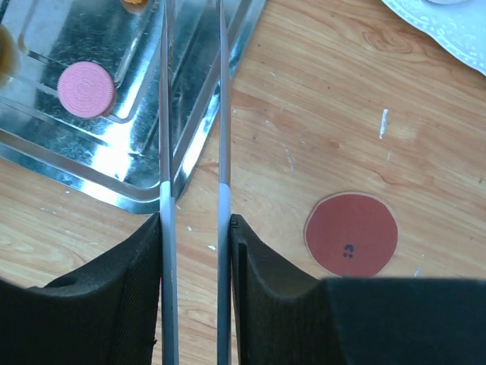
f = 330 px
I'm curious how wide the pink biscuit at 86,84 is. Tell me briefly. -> About 4.6 centimeters.
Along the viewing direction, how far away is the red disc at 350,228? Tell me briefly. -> About 29.4 centimeters.
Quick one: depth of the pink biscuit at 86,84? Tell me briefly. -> It's roughly 26.5 centimeters from the lens.
